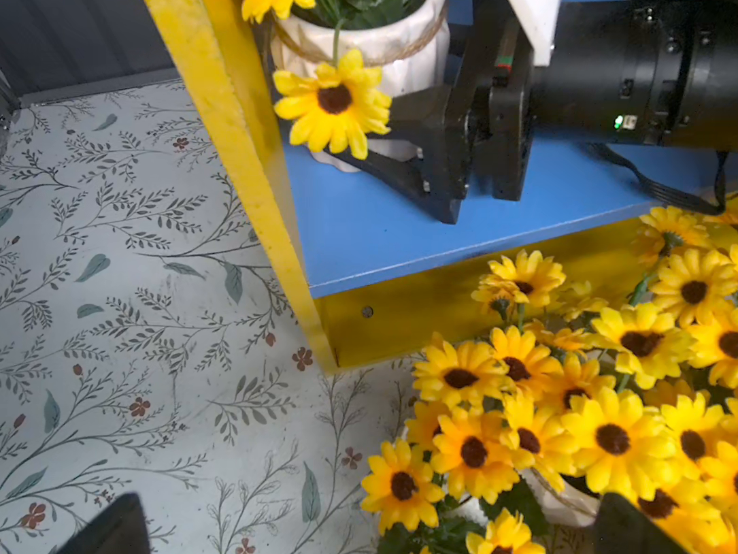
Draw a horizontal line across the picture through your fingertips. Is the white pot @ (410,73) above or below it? above
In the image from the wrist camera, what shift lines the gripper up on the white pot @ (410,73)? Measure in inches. 0.8in right; 2.5in up
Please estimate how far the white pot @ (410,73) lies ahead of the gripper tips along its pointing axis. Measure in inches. 5.9in
